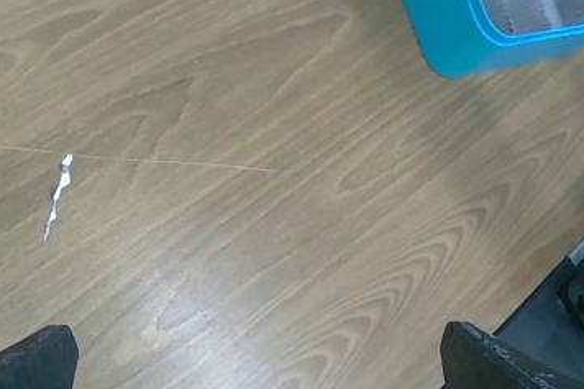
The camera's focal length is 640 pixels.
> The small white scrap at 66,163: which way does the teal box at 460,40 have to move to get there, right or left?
left
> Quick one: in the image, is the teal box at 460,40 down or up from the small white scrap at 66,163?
up
